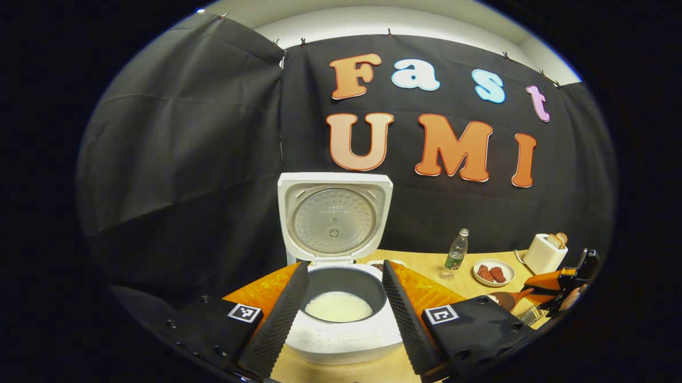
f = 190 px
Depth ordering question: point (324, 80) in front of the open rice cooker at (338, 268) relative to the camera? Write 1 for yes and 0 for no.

0

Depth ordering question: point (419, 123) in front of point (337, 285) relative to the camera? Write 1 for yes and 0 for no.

0

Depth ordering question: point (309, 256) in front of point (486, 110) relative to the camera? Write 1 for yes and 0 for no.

1

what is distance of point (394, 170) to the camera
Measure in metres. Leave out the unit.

0.79

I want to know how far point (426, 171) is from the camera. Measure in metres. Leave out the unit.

0.72

